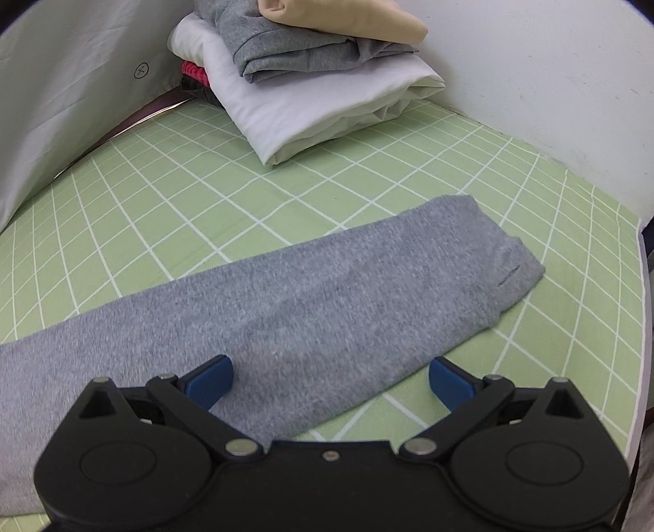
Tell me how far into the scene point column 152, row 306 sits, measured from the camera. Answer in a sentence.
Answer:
That's 171 mm.
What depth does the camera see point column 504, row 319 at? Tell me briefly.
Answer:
174 mm, roughly.
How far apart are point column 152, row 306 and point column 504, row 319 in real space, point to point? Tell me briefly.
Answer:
Around 224 mm.
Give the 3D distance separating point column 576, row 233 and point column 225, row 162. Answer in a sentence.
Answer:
It's about 358 mm.
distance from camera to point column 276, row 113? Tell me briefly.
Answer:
Estimated at 236 mm.
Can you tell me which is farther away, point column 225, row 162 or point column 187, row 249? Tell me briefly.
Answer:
Looks like point column 225, row 162.
